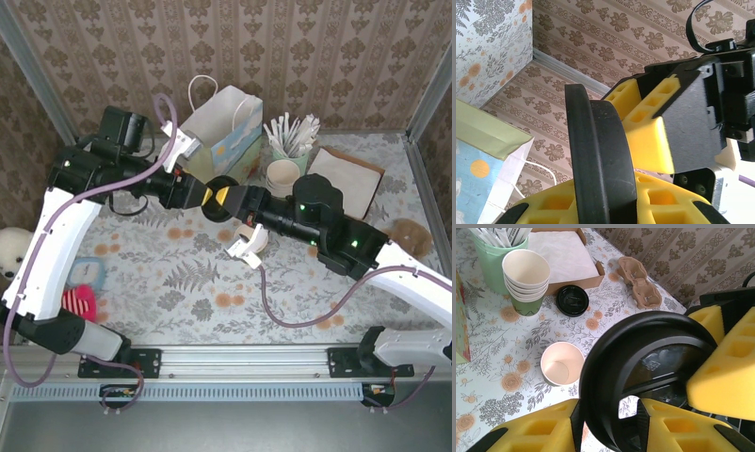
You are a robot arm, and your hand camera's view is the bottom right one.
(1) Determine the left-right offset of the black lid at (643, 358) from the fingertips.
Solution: 16 mm right.
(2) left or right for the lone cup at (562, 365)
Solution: Left.
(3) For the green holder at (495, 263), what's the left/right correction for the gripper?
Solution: 236 mm left.
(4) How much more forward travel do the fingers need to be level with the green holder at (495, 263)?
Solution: Roughly 340 mm.
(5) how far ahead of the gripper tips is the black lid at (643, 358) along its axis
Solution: Roughly 6 mm.
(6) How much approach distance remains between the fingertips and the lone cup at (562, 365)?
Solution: Roughly 321 mm.
